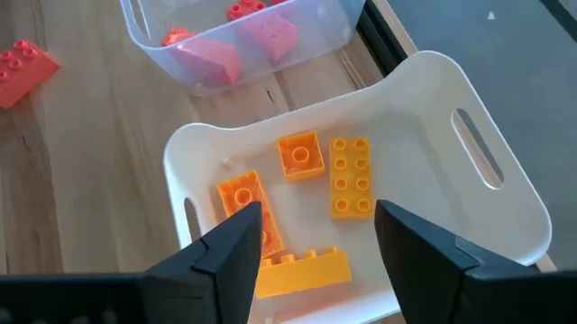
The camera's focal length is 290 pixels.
Which side edge of the frame is the red block located at column 27, row 67 farthest from: right or left? Answer: right
If I want a cropped picture showing the yellow block located at column 349, row 149 without the red block located at column 27, row 67, should I cut from the right or left side? Answer: left
Would a line sliding down from the top of the photo reach the orange-yellow block located at column 293, row 275 before the red-orange studded plastic brick located at column 299, row 148? Answer: no
